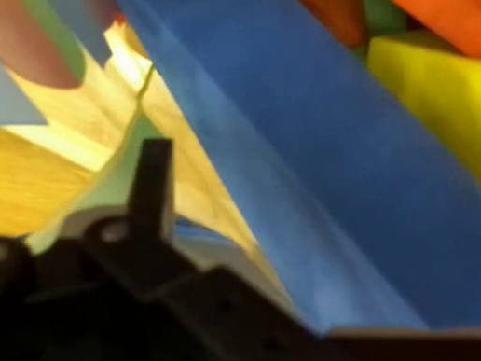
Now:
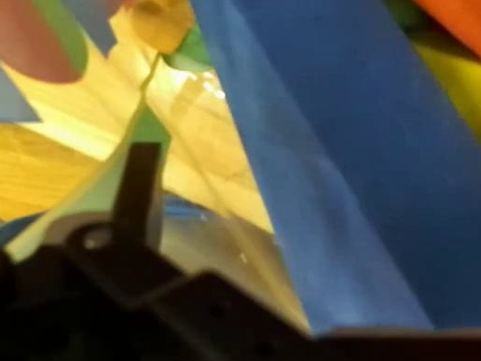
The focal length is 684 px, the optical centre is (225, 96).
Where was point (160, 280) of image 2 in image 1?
on the gripper
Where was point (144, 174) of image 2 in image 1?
on the gripper
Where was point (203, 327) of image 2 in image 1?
on the gripper
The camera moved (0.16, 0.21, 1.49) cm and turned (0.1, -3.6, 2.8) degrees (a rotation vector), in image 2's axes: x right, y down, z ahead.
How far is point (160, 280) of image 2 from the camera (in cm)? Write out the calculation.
Match in image 1: it moves with the camera, so can't triangulate
Estimated depth ≈ 10.0 cm
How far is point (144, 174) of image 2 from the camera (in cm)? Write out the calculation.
Match in image 1: it moves with the camera, so can't triangulate
Estimated depth ≈ 13.8 cm
